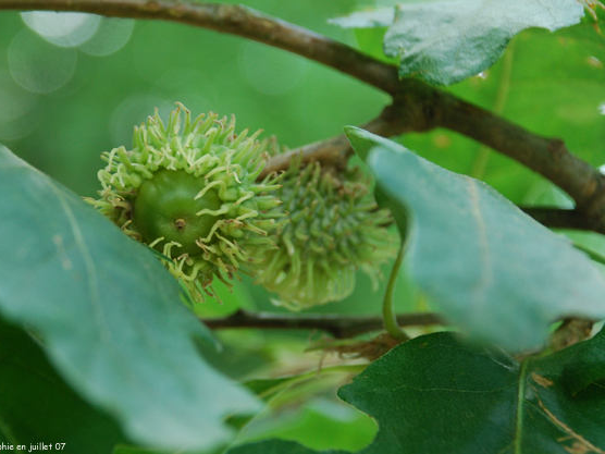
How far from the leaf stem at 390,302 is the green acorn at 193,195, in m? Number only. 0.034
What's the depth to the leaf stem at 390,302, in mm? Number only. 130
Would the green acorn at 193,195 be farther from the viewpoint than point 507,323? Yes.
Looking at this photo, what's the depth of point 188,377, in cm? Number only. 8.5
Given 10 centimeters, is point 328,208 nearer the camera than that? No.
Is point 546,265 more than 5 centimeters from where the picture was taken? Yes.
